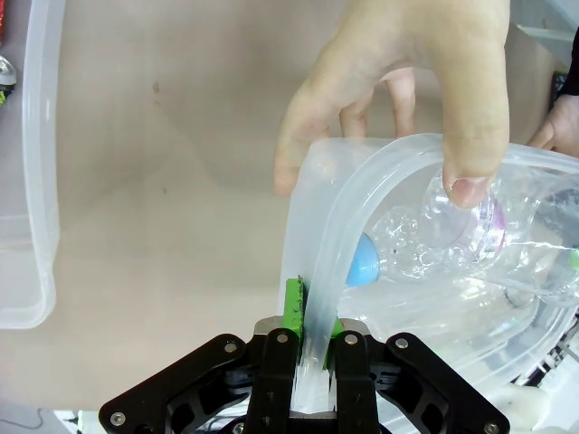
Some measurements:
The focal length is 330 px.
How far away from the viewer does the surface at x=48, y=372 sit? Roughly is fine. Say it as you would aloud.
Three hundred nineteen millimetres.
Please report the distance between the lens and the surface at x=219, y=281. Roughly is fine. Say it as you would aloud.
Three hundred forty-three millimetres.
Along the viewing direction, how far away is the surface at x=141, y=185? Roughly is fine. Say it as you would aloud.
Two hundred seventy-three millimetres.
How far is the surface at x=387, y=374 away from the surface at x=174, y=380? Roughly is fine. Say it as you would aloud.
Seventy-two millimetres.
